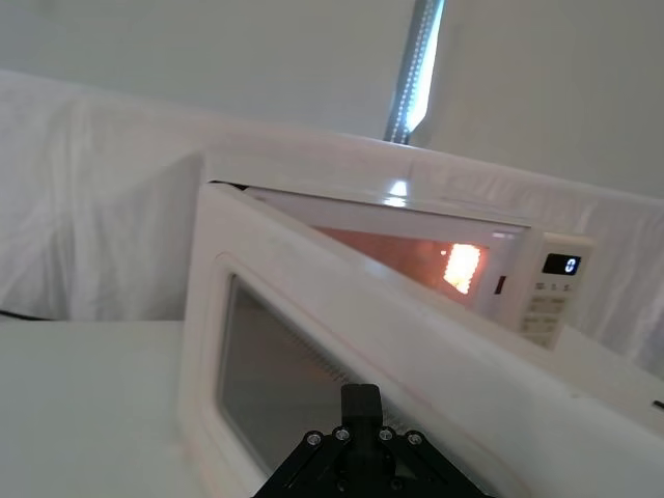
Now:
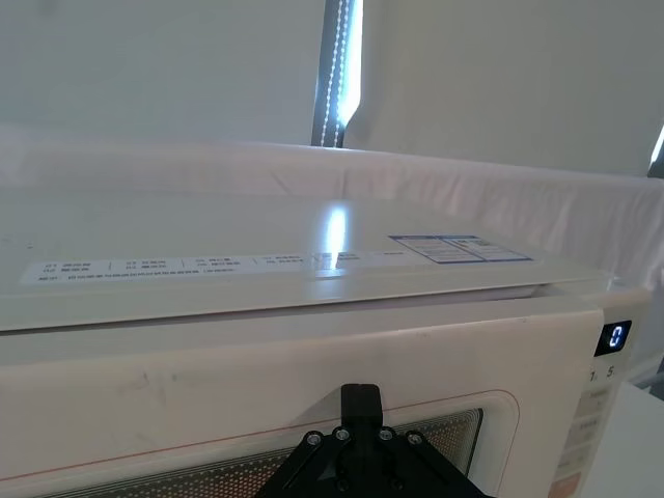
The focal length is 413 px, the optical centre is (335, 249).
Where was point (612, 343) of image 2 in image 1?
[567, 270]
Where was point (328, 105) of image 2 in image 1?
[400, 113]
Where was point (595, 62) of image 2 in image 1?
[632, 95]
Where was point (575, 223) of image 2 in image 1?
[594, 228]
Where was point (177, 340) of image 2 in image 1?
[353, 206]
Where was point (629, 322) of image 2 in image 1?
[578, 257]
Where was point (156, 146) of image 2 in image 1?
[292, 132]
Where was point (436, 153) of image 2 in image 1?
[482, 159]
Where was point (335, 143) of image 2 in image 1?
[402, 141]
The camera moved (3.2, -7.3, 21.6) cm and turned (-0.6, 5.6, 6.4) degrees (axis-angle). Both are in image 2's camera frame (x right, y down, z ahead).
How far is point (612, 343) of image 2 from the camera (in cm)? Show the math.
In image 1: (567, 270)
Lens distortion: small
Corrected for the turn = (567, 270) rotated by (0.6, -5.6, -6.4) degrees = (517, 242)
Disparity in y = 242 - 343 = -101 px
Pixels from centre = 242 - 249 = -7 px
Depth = (focal length · move down - pixels from centre · move ahead) / disparity = (413 · (-7.3) - (-7) · 21.6) / (-101) = (-3014.9 - (-151.2)) / (-101) = -2863.7 / (-101) = 28.4 cm
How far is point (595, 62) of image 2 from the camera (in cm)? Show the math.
In image 1: (632, 95)
Lens distortion: small
Corrected for the turn = (632, 95) rotated by (0.6, -5.6, -6.4) degrees = (558, 71)
Disparity in x = 558 - 595 = -37 px
Pixels from centre = 558 - 335 = 223 px
Depth = (focal length · move right - pixels from centre · move ahead) / disparity = (413 · 3.2 - 223 · 21.6) / (-37) = (1321.6 - 4816.8) / (-37) = -3495.2 / (-37) = 94.5 cm
